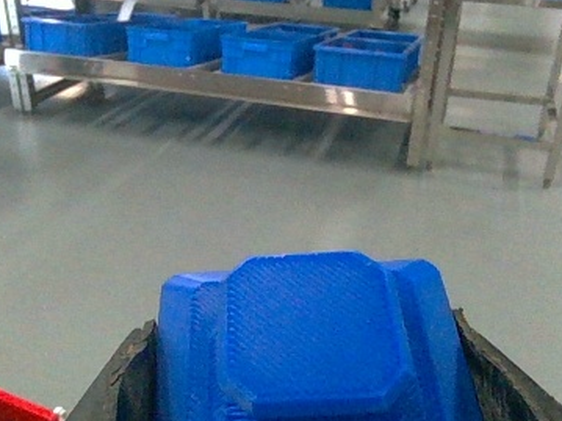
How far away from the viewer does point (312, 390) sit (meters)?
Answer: 0.071 meters
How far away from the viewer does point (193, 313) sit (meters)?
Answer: 0.090 meters
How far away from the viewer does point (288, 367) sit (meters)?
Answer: 0.074 meters
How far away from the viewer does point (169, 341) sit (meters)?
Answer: 0.086 meters
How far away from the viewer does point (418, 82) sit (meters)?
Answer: 2.525 meters
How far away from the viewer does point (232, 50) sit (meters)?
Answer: 2.613 meters
